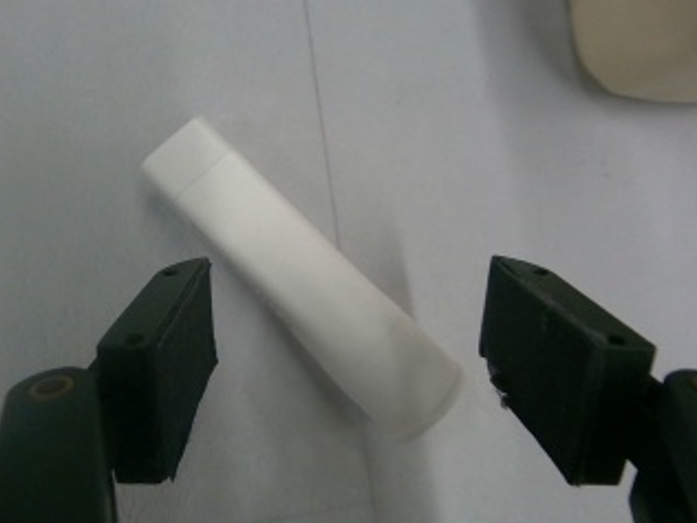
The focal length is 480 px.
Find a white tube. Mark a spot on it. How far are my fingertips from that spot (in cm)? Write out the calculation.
Where the fingertips would meet: pixel (343, 292), depth ≈ 11.2 cm
White tube: pixel (393, 369), depth ≈ 10.6 cm
Ahead = object depth - fingertip depth = 10.6 - 11.2 = -0.6 cm
Right of the fingertips ≈ 1.1 cm
Down from the fingertips ≈ 1.7 cm
Total distance = √(ahead² + right² + down²) = √((-0.6)² + 1.1² + 1.7²) = 2.1 cm
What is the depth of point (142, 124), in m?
0.128
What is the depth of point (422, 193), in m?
0.137
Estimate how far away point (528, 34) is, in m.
0.149
